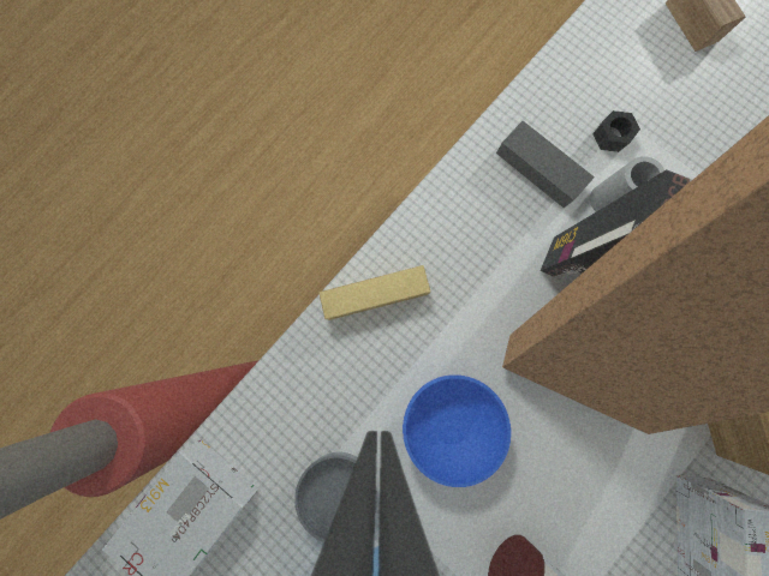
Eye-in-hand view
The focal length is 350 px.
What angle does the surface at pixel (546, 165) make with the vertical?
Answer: 90 deg
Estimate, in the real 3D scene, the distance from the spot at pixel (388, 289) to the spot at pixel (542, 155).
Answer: 19.6 centimetres
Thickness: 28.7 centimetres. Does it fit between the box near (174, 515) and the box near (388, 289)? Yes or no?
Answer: no
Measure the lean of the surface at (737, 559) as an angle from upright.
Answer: 0 deg
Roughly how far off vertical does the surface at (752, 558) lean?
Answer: 89 deg
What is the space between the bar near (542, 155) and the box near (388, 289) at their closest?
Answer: 14.1 centimetres
